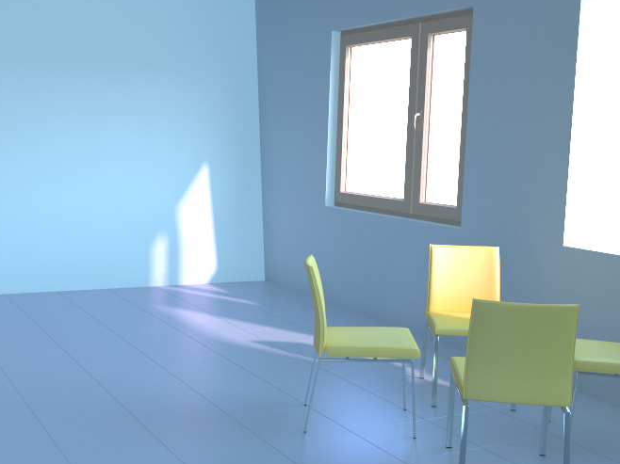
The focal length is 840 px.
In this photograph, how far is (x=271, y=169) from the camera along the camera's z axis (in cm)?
688

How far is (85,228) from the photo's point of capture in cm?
628

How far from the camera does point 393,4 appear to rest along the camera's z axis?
542 centimetres

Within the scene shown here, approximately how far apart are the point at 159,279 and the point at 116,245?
457mm

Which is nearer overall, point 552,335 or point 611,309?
point 552,335

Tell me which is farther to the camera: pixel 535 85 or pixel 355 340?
pixel 535 85

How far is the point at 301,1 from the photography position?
21.0 feet

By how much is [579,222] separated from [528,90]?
735 millimetres

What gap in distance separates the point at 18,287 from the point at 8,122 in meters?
1.22

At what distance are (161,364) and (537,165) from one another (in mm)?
2222

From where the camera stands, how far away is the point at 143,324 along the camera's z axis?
529cm

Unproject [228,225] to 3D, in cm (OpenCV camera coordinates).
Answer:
(-67, -5, 688)

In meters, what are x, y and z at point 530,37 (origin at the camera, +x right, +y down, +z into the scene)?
(1.14, -1.01, 4.44)

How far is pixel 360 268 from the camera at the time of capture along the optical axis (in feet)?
19.1

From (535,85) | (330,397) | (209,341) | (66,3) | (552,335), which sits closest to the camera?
(552,335)

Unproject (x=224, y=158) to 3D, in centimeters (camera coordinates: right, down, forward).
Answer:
(-71, -61, 688)

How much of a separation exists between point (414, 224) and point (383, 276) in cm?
47

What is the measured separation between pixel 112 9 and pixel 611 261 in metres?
4.20

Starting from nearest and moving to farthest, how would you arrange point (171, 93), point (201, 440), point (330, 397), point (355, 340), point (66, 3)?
point (201, 440) < point (355, 340) < point (330, 397) < point (66, 3) < point (171, 93)

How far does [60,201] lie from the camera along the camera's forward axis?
6166 millimetres

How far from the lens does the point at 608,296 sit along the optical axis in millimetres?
4074

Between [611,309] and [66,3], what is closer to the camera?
[611,309]

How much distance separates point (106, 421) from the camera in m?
3.50
